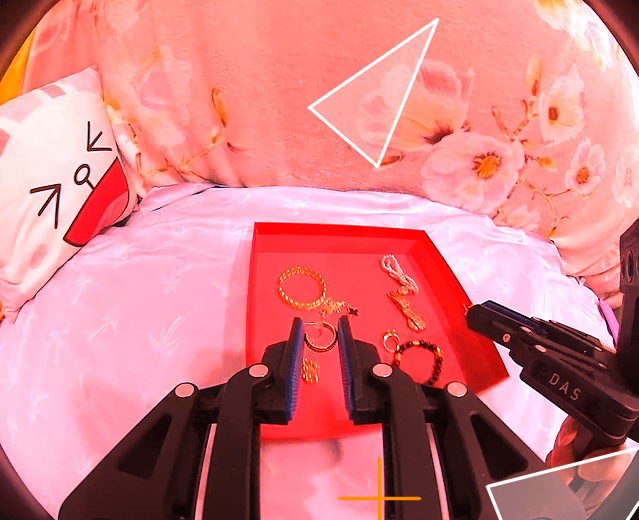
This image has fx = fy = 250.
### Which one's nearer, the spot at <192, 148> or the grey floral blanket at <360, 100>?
grey floral blanket at <360, 100>

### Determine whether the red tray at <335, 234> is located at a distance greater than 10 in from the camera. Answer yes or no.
yes

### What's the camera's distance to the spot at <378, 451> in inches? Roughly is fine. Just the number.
6

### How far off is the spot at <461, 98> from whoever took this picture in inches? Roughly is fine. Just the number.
11

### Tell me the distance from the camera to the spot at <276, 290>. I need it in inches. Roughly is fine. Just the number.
11

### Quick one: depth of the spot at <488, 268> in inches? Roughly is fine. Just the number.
14

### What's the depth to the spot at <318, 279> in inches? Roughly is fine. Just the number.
12

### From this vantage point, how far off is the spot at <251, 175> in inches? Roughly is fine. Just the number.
16

